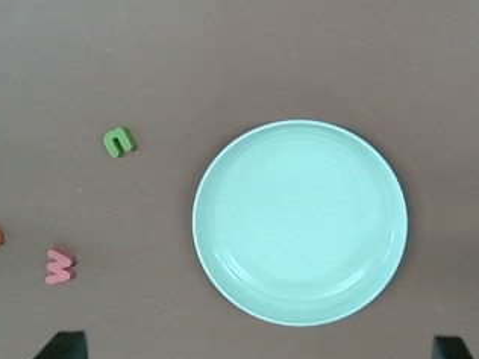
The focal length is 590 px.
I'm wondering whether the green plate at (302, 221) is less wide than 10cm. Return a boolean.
false

